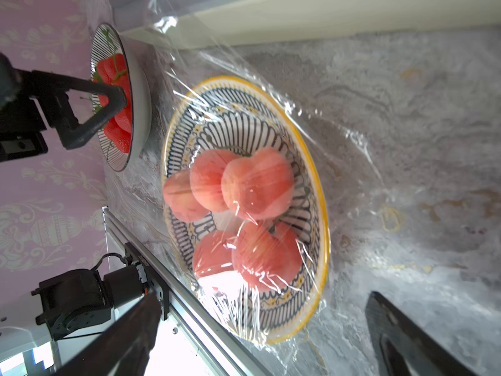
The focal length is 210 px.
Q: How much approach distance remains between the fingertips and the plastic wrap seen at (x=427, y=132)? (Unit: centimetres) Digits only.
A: 4.9
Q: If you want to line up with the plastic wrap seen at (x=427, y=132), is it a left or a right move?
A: right
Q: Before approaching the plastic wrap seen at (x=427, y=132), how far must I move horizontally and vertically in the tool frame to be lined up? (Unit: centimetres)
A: right: 8.7, then up: 6.1
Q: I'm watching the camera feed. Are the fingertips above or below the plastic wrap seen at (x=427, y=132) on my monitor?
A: below
